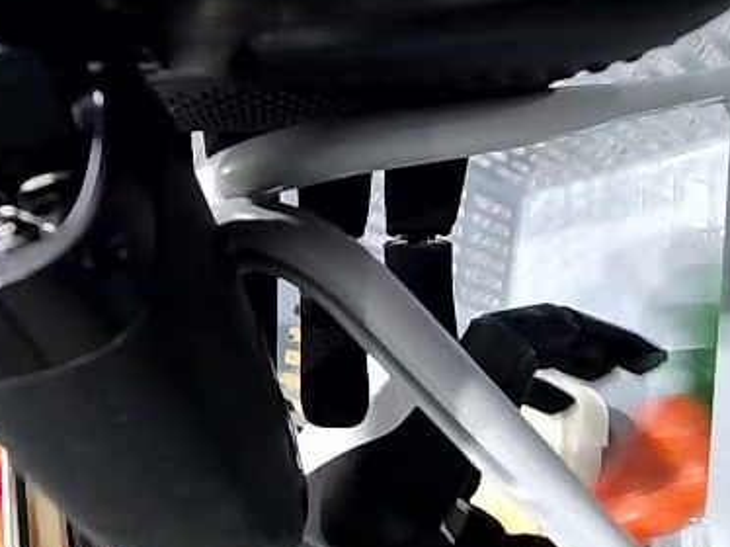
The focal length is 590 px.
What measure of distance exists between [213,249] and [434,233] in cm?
8.8

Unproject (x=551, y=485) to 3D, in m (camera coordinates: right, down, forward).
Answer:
(0.031, 0.035, 0.101)

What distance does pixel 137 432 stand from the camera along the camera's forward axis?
0.059 metres

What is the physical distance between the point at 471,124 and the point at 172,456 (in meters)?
0.062

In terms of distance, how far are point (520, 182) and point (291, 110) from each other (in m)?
0.422

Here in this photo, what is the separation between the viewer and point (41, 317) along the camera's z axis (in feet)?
0.158

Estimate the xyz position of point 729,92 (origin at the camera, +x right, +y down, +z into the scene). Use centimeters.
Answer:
(8.7, -4.4, 16.1)

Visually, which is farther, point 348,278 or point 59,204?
point 348,278

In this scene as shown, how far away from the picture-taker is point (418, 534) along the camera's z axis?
14.2 centimetres

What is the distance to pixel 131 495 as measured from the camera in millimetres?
64

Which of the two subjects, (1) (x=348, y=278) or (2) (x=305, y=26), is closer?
(2) (x=305, y=26)

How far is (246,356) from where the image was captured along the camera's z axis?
0.068 m

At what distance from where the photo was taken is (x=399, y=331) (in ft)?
0.288

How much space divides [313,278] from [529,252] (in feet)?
1.359

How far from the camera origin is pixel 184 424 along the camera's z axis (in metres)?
0.061

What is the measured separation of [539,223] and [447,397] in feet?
1.339

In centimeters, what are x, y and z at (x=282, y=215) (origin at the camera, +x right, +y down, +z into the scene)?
(-1.2, -0.8, 8.3)

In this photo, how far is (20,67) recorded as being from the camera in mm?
44

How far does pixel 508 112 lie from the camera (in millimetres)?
91

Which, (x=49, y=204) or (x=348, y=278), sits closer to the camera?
(x=49, y=204)
